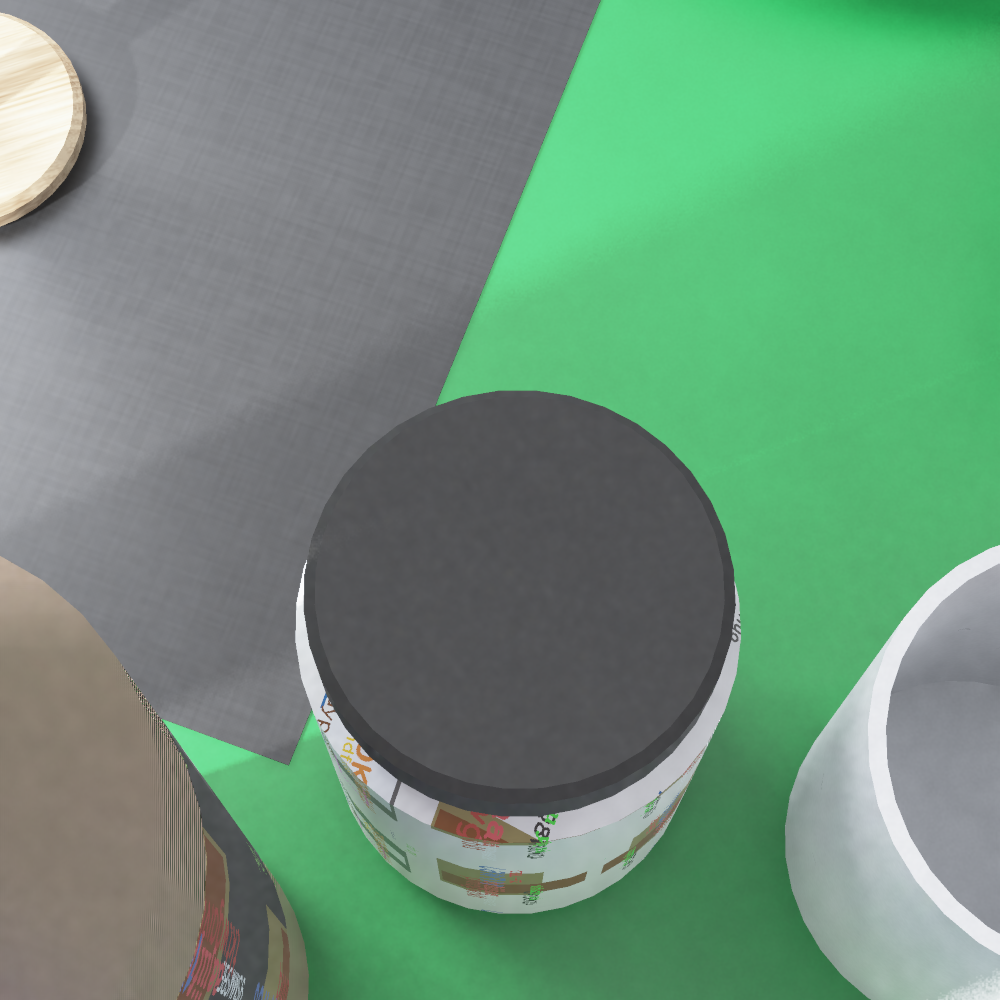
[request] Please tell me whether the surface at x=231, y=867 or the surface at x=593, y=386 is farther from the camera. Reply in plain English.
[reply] The surface at x=593, y=386.
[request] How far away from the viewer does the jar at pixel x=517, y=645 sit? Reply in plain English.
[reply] Around 30.4 cm.
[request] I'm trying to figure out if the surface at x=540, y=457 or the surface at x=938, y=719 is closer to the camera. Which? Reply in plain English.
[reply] The surface at x=540, y=457 is nearer.
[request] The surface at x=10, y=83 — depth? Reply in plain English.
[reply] Close to 45.9 cm.
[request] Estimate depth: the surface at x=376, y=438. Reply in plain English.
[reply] Around 43.7 cm.
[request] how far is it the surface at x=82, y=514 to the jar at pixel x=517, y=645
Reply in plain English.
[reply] Looks like 16.1 cm.
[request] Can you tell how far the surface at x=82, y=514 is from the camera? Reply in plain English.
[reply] About 43.1 cm from the camera.
